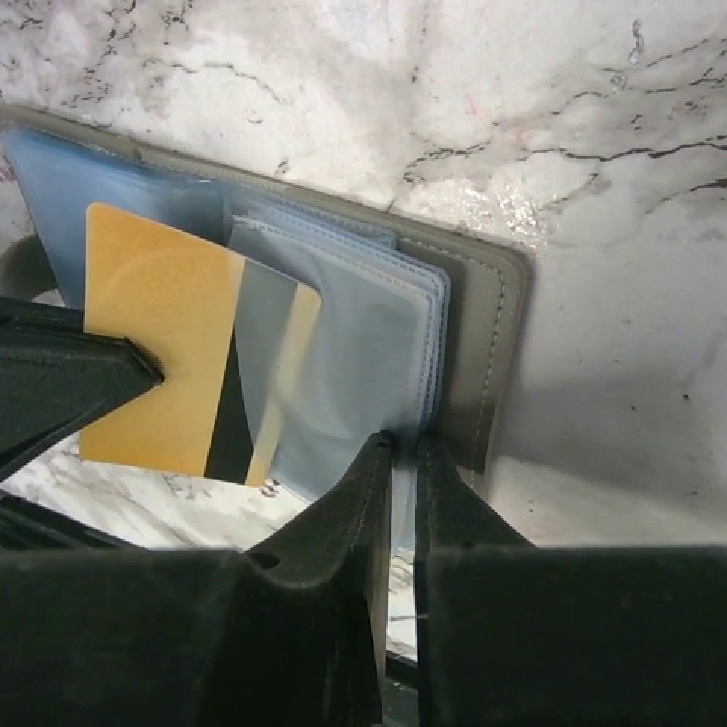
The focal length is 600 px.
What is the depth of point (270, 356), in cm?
15.7
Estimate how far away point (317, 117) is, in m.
0.121
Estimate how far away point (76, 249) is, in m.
0.167
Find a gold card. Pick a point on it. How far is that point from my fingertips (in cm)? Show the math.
Where the fingertips would meet: pixel (411, 445), depth ≈ 14.9 cm
Gold card: pixel (226, 326), depth ≈ 15.2 cm
Forward = object depth - fingertip depth = 15.2 - 14.9 = 0.3 cm
Right of the fingertips ≈ -4.8 cm
Down from the fingertips ≈ -3.0 cm
Distance = √(forward² + right² + down²) = √(0.3² + (-4.8)² + (-3.0)²) = 5.7 cm
